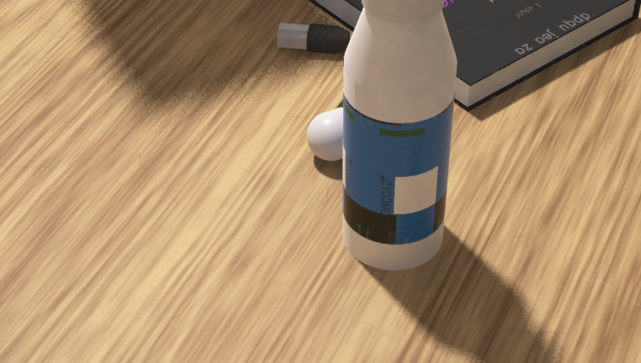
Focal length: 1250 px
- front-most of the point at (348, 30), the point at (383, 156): The point at (383, 156)
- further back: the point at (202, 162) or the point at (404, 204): The point at (202, 162)
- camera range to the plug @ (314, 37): 61.7 cm
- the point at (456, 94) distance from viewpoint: 59.3 cm
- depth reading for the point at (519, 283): 50.8 cm
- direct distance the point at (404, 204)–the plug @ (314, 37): 15.6 cm
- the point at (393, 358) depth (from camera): 48.0 cm
